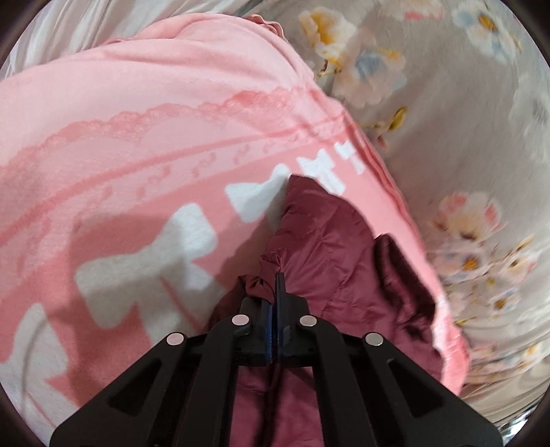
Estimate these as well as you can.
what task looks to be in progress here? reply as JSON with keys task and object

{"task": "folding or picking up clothing", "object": "maroon garment"}

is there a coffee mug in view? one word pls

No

Camera distance of the surface at <430, 250>?

The camera is 50.4cm from the surface at <430, 250>.

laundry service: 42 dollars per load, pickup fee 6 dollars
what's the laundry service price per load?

The laundry service costs 42 dollars per load.

Estimate the true distance between the surface at <430, 250> and the surface at <147, 128>.

Somewhere around 70.4cm.

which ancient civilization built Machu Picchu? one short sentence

The Inca built Machu Picchu.

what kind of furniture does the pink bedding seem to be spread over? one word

Bed

